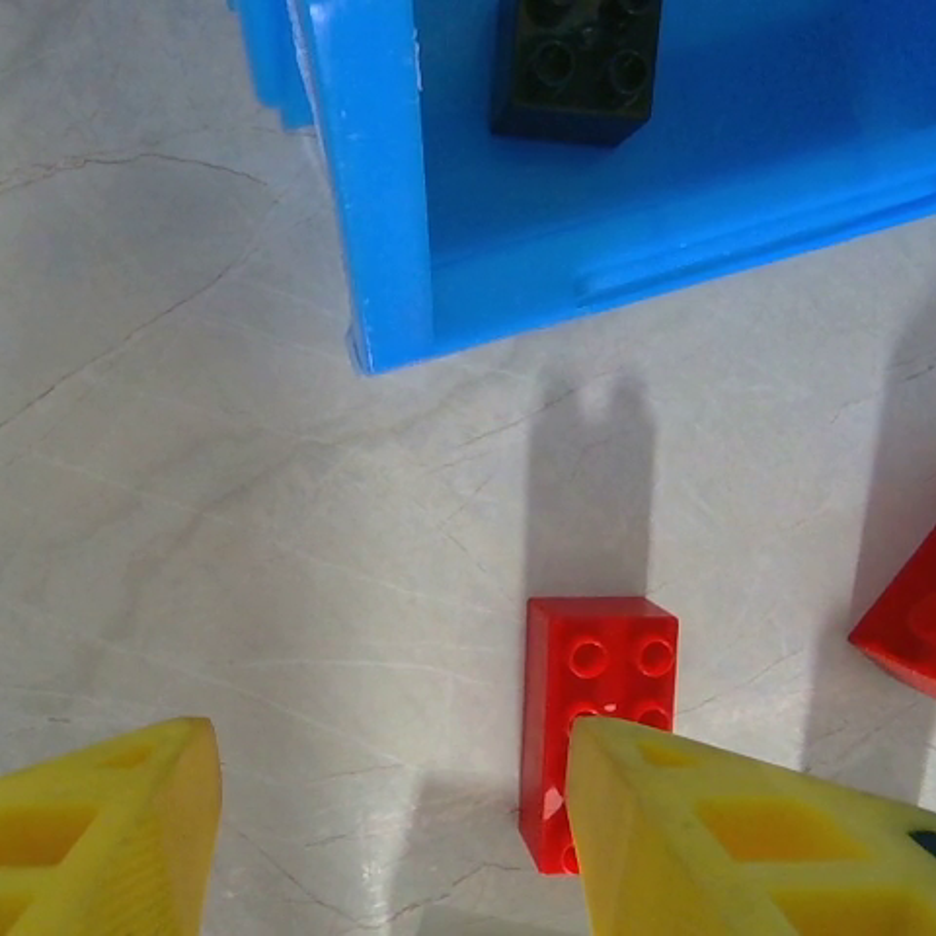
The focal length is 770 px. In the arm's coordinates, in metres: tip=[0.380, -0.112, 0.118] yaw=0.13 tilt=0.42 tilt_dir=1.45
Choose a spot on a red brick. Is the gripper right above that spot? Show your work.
Red brick: pixel (597, 673)
Spot straight below the gripper: (347, 595)
Gap right in the picture ≈ 0.056 m
Gap up in the picture ≈ -0.014 m
Picture right, in the arm's axes = (cos(yaw), sin(yaw)) = (cos(0.13), sin(0.13)) = (0.992, 0.130)
Picture up, in the arm's axes = (-sin(yaw), cos(yaw)) = (-0.130, 0.992)
Move = gap right * picture right + gap up * picture up = 0.056 * (0.992, 0.130) + (-0.014) * (-0.130, 0.992) = (0.057, -0.007) m
New position = tip + move = (0.380, -0.112) + (0.057, -0.007) = (0.437, -0.119) m
Length of the move = sqrt(0.057^2 + (-0.007)^2) = 0.057 m
Lined up (within 0.02 m)? 0.057 >= 0.02, so no
